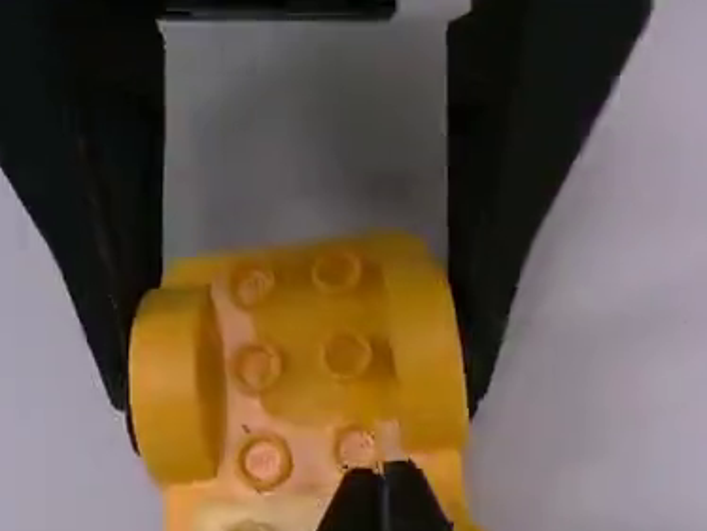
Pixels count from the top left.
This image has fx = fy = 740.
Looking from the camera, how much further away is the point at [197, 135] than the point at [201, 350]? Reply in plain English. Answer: The point at [197, 135] is more remote from the camera than the point at [201, 350] by 2.6 inches.
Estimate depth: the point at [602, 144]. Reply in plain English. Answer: The z-distance from the camera to the point at [602, 144] is 6.7 inches.
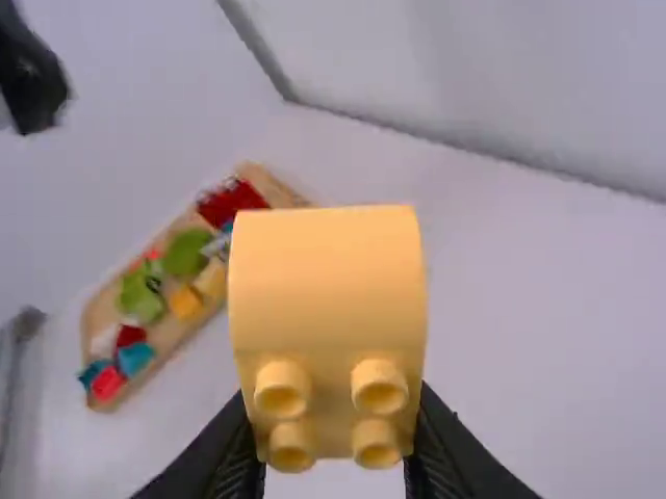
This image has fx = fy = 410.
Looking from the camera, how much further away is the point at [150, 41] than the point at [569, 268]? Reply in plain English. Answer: The point at [150, 41] is more remote from the camera than the point at [569, 268] by 14.0 inches.
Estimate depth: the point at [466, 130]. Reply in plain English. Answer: The z-distance from the camera to the point at [466, 130] is 19.0 inches.
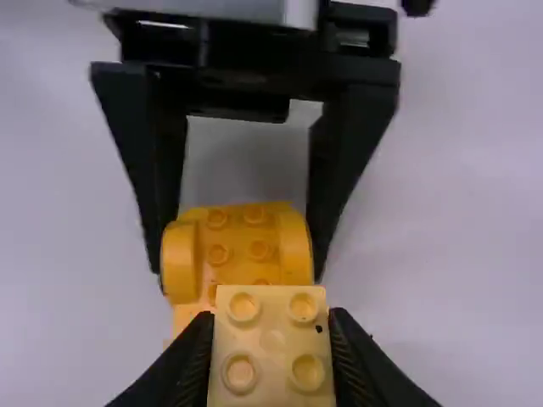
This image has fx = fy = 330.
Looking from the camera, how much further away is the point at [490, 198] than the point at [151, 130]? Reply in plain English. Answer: The point at [490, 198] is more remote from the camera than the point at [151, 130] by 2.5 inches.
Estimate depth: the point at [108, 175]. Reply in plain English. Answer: The z-distance from the camera to the point at [108, 175] is 7.2 inches.
